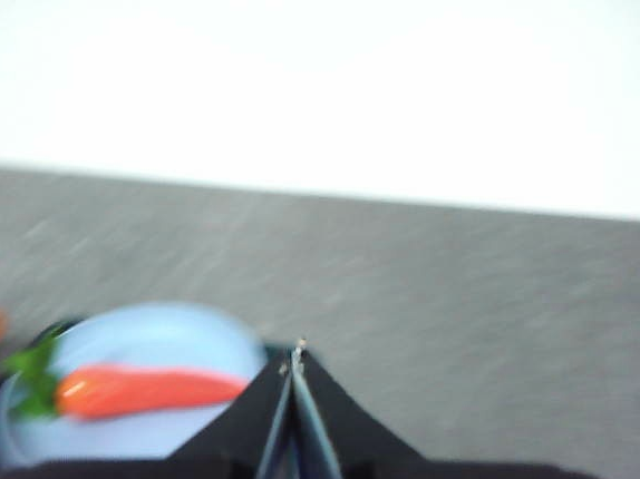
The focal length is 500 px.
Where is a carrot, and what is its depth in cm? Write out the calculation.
Location: (98, 390)
Endpoints: (55, 396), (231, 376)
Size in the image = sqrt((231 - 55)^2 + (396 - 376)^2) = 177 px
Actual size: about 13.2 cm
Depth = focal length * actual size / size in the image = 500 * 13.2 / 177 = 37.3 cm
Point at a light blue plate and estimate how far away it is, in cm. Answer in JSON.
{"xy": [167, 333], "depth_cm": 46.7}
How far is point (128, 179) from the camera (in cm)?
81.8
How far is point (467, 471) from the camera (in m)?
0.057
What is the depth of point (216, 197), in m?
0.770
